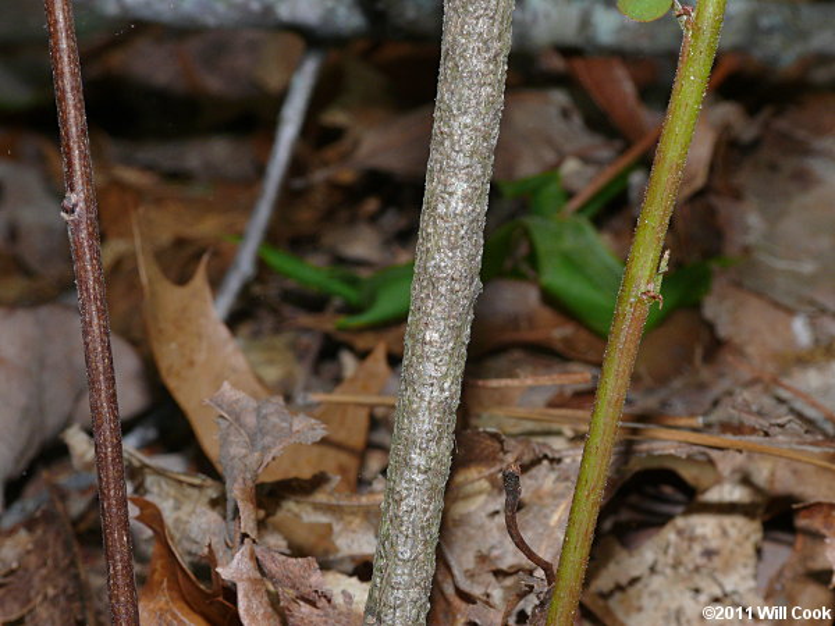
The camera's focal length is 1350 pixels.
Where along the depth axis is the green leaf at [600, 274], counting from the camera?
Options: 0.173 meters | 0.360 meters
0.360 meters
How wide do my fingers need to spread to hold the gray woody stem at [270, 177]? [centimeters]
0.5 centimeters.
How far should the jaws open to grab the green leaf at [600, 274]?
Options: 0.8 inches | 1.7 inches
0.8 inches
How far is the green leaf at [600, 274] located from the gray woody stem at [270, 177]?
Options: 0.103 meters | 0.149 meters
0.103 meters
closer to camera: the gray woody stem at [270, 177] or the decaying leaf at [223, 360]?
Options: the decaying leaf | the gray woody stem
the decaying leaf
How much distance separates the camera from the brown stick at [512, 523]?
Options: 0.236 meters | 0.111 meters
0.236 meters
